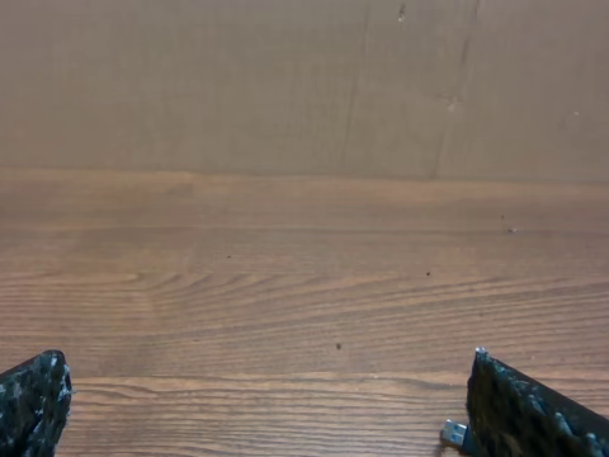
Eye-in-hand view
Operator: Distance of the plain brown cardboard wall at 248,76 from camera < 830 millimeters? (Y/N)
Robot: Y
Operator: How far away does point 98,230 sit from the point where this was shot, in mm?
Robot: roughly 446 millimeters
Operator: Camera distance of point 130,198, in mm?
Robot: roughly 516 millimeters
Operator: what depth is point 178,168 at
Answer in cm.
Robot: roughly 60.6 centimeters
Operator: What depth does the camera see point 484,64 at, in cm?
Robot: roughly 58.9 centimeters
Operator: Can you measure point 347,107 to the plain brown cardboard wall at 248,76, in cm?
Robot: roughly 14.6 centimeters
